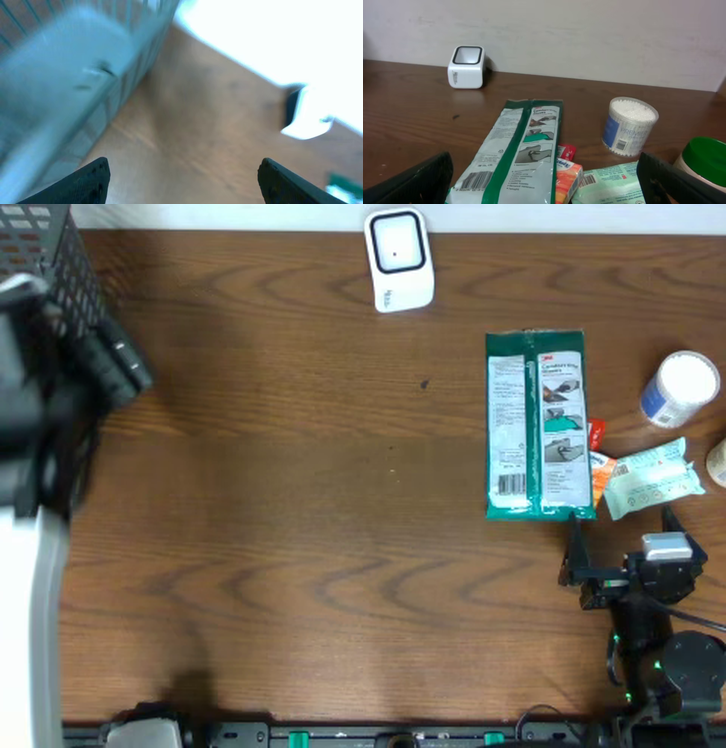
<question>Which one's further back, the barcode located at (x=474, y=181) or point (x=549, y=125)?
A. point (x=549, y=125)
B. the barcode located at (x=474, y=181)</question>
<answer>A</answer>
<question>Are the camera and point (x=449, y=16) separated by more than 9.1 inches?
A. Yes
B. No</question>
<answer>A</answer>
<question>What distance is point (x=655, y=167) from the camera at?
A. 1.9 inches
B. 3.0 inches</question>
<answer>B</answer>
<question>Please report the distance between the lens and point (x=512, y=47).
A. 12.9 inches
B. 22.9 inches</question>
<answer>B</answer>
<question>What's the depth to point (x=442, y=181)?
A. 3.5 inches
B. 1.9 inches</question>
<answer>A</answer>
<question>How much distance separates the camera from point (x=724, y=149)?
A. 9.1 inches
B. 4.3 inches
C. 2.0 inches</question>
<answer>A</answer>
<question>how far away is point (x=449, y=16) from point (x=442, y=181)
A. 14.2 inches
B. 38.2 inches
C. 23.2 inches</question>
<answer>C</answer>
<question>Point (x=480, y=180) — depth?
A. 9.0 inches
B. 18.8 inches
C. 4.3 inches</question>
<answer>A</answer>
